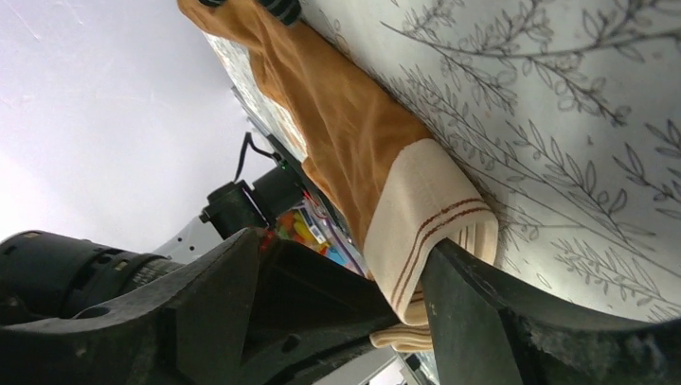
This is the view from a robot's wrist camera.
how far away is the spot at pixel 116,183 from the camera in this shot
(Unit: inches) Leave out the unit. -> 30.4
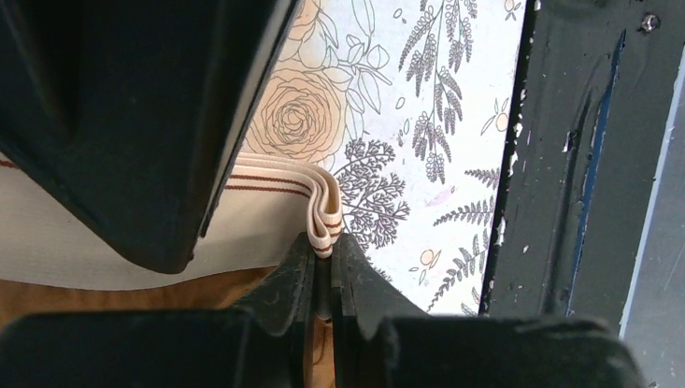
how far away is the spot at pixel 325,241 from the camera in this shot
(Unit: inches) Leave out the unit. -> 4.9
